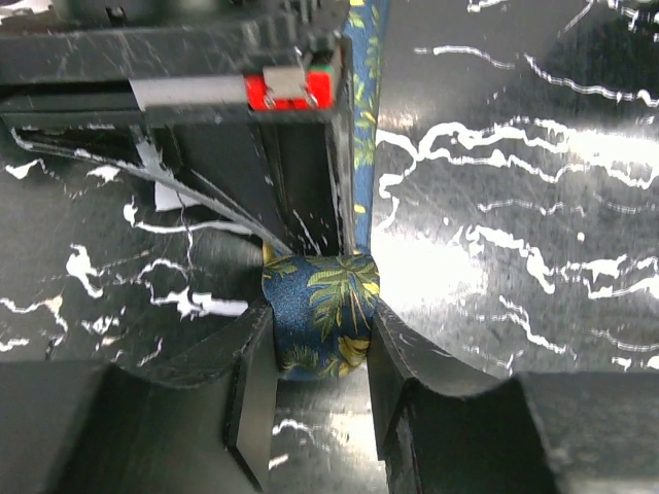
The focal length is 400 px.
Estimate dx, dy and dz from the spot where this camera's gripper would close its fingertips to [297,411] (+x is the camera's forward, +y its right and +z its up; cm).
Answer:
(2.7, -1.3, -5.1)

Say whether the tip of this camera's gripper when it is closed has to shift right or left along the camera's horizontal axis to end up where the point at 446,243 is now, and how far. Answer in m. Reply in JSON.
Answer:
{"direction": "right", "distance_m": 0.057}

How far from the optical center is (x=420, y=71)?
198mm

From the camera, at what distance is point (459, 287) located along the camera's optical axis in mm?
192

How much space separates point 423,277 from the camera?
19.0 centimetres

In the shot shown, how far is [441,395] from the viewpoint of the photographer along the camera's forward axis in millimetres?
58

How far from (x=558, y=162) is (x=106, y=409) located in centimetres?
22.8

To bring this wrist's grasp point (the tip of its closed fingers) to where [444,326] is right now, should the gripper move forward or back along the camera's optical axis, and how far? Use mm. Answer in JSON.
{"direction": "forward", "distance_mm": 40}

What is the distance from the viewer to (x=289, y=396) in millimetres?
176

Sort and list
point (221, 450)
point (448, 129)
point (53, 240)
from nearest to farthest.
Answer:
point (221, 450), point (53, 240), point (448, 129)

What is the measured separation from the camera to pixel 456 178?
0.646 ft

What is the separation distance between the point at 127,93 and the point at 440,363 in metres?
0.101

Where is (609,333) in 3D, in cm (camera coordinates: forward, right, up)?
(20.3, 14.2, -4.3)

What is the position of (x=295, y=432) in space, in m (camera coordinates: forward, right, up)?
(0.175, -0.016, -0.080)

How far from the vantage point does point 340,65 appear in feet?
0.349

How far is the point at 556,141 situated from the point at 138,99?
0.199 m

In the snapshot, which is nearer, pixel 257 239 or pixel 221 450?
pixel 221 450

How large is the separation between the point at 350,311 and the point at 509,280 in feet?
0.350

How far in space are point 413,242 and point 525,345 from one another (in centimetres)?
7.6

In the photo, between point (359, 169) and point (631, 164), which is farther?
point (631, 164)

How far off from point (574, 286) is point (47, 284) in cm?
24.3

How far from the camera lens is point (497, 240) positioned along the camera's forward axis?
19.8 centimetres

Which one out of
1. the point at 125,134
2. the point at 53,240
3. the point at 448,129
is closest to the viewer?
the point at 125,134

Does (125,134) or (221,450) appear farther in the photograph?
(125,134)

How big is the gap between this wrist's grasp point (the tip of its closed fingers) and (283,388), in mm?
53

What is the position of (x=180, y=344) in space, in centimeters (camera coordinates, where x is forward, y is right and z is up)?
(17.1, -6.4, -4.0)

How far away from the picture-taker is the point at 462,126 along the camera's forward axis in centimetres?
20.0
